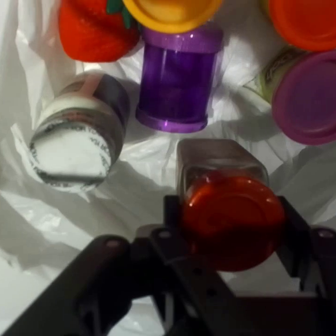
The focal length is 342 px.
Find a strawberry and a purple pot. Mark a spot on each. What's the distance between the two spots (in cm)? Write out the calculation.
Strawberry: pixel (93, 32), depth: about 17.8 cm
Purple pot: pixel (176, 86), depth: about 19.4 cm
Gap across the image: about 5.0 cm
Depth gap = 19.4 - 17.8 = 1.6 cm
Total distance = sqrt(gap across the image^2 + depth gap^2) = sqrt(5.0^2 + 1.6^2) = 5.2 cm
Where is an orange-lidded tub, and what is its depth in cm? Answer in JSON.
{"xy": [322, 21], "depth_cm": 16.2}
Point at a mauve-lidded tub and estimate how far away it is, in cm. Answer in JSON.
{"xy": [322, 96], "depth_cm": 18.1}
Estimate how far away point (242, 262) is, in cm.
14.8
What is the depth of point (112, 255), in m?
0.111
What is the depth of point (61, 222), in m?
0.186
